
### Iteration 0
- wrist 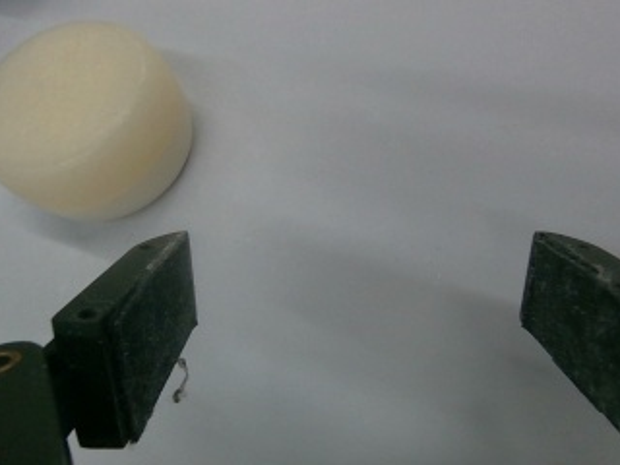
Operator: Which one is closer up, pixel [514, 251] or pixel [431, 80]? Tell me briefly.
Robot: Going with pixel [514, 251].
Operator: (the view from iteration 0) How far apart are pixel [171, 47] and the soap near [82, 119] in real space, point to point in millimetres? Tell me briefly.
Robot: Approximately 68 mm.
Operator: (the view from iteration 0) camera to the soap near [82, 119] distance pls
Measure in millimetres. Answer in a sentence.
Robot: The camera is 127 mm from the soap near [82, 119].

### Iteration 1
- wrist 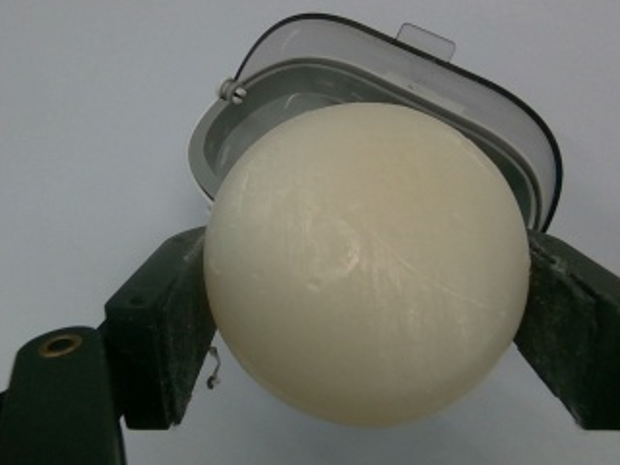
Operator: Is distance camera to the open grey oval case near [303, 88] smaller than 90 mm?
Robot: no
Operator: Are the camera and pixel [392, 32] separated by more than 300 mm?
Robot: no
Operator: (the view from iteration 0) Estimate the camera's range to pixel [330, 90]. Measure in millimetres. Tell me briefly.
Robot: Maybe 153 mm.
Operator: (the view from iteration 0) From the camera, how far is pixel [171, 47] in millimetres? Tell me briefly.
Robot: Maybe 179 mm.
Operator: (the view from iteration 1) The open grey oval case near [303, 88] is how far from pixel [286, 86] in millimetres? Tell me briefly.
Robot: Somewhere around 7 mm.
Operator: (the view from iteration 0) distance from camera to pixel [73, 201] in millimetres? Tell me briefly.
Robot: 131 mm from the camera.
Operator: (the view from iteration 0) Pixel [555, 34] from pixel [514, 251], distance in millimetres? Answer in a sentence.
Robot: I get 82 mm.
